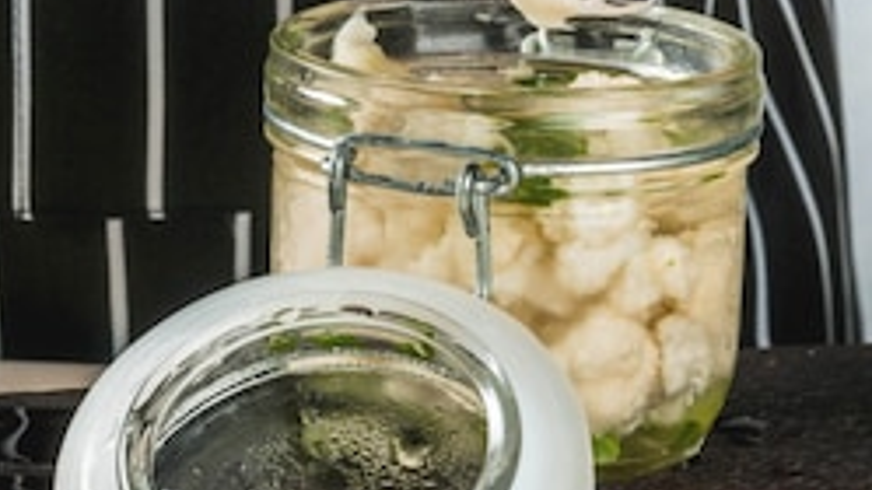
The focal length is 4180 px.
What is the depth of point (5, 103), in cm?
106.8
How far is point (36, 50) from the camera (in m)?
1.065
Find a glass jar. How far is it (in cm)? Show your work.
Location: (537, 183)
Edges: (274, 29), (737, 306)
Apparent span = sqrt((737 - 274)**2 + (306 - 29)**2) = 540 px
True span ~ 11.4 cm
Depth = focal length * true span / apparent span = 4180 * 11.4 / 540 = 88.2 cm
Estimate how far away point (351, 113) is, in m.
0.886
